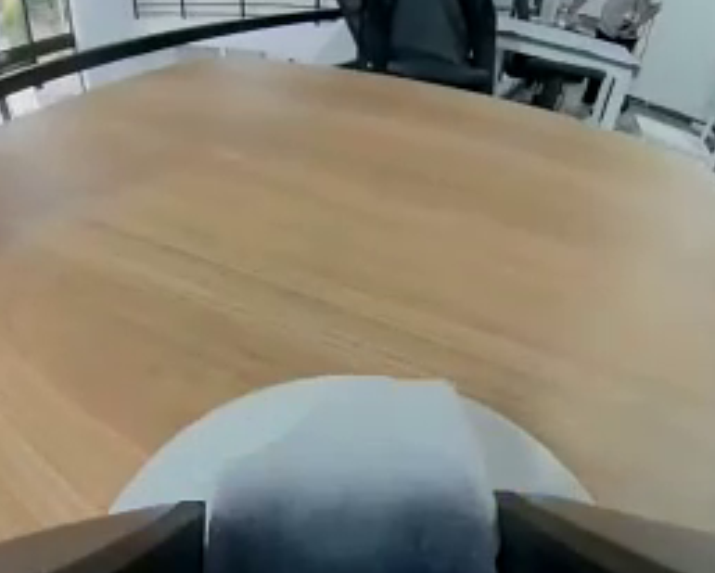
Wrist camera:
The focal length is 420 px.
checking depth order, the point at (410, 566) or the light wooden counter at (296, 210) nearer the camera? Reply in plain English.
The closer one is the point at (410, 566).
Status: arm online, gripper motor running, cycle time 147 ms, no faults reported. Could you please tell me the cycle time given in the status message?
147 ms
The small pale grey soft block at (349, 554) is how far from the camera? Reply in plain English.
Estimated at 3.1 inches.
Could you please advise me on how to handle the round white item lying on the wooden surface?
Grip it gently by its rim and keep it level, so that anything resting on it does not slide off.
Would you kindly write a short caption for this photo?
A wrist camera's view across a wooden tabletop, with an office chair and a white desk in the background.
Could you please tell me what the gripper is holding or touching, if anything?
It appears to have a pale, white-to-grey blocky object between its dark fingers.
